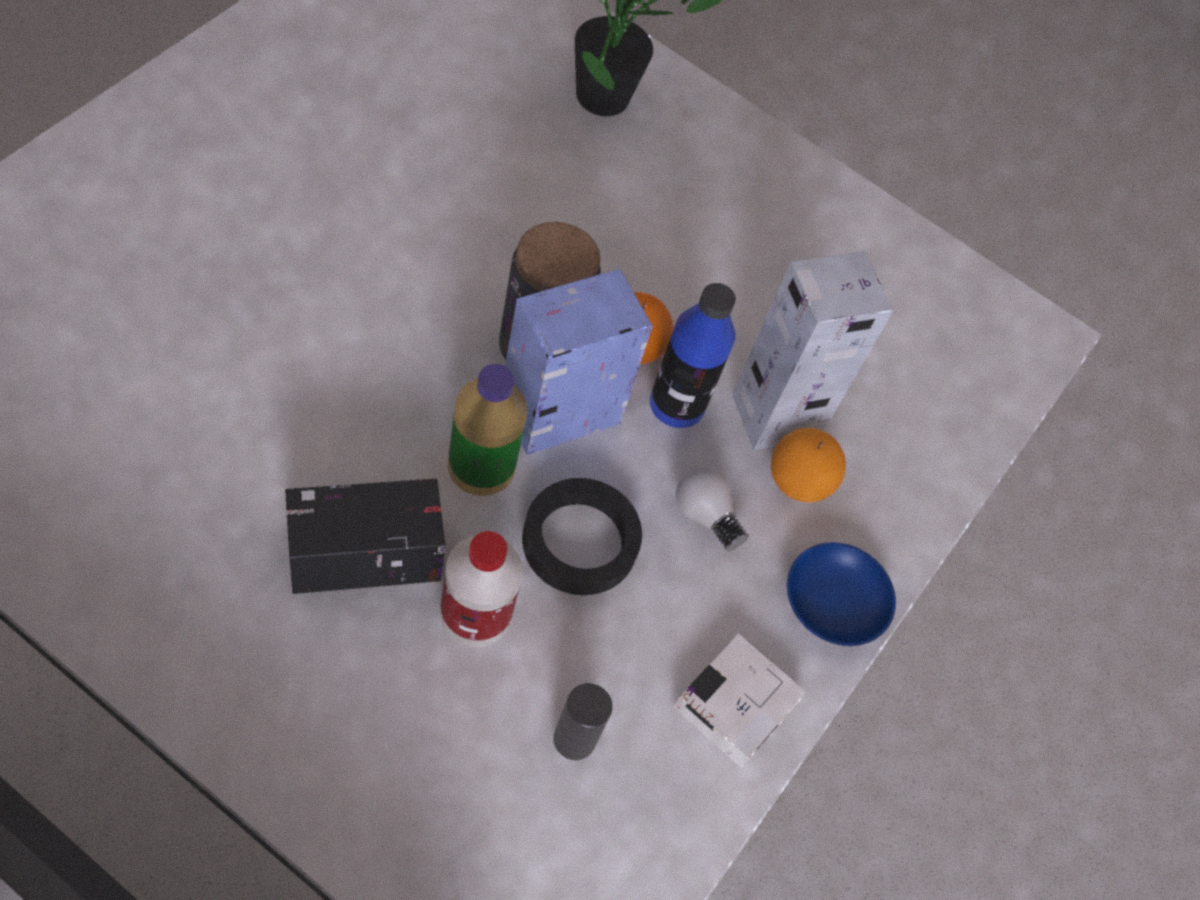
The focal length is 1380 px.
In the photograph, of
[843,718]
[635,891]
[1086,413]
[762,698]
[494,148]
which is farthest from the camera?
[1086,413]

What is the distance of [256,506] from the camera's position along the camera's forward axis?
1.222 meters

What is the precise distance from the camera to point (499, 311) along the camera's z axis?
136.8 cm

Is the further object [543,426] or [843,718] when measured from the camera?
[843,718]

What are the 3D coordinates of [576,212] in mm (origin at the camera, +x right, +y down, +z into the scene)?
(-25, -249, 1446)

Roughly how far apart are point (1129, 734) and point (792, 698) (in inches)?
50.94

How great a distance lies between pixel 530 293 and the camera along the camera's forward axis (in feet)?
4.016

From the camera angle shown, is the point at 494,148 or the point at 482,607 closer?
the point at 482,607

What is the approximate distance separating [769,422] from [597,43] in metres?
0.472

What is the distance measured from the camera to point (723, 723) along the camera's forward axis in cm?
116.1

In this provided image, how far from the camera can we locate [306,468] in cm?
124.8

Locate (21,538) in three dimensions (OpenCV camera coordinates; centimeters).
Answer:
(-49.2, 7.5, 117.3)

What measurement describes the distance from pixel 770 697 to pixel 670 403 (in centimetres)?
29.4

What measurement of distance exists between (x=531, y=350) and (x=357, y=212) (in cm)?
32.7

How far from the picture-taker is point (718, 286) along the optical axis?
3.940ft

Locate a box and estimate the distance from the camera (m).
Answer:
[739, 699], 1.174 m

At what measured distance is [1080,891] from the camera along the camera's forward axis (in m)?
2.099

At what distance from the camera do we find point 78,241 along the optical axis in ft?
4.369
